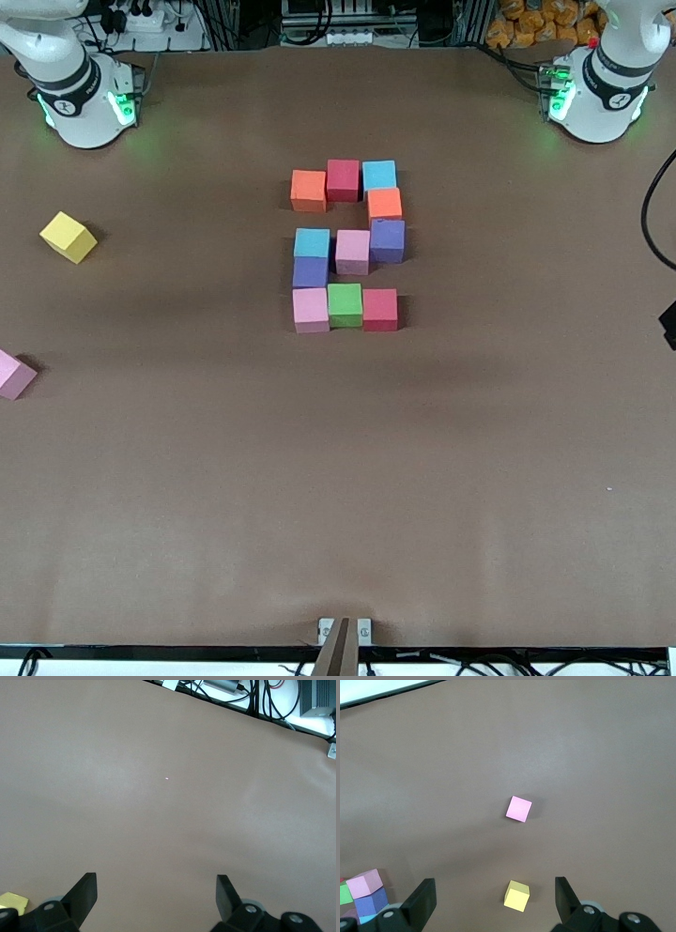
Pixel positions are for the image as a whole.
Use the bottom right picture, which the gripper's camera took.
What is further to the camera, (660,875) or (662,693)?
(660,875)

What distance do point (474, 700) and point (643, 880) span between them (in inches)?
31.23

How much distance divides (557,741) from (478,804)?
1.032ft

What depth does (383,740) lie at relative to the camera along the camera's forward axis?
0.64 meters

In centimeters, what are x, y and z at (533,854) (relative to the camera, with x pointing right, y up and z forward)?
(7.7, -15.6, 66.2)

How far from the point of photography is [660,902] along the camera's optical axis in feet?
2.18

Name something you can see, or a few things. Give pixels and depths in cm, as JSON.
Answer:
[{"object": "yellow cube", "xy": [517, 896], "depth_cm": 61.5}]

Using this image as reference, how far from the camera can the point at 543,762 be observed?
63.4 centimetres

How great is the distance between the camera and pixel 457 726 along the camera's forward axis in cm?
63.2

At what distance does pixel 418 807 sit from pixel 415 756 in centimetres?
16.5

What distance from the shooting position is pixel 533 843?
0.66 meters

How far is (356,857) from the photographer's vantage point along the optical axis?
0.68 m

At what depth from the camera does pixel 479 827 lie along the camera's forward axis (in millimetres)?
659

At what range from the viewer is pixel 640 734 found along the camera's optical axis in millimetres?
616

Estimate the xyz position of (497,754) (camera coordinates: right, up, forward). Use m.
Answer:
(-0.038, 0.163, 0.637)

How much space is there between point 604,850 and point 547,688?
21.31 inches
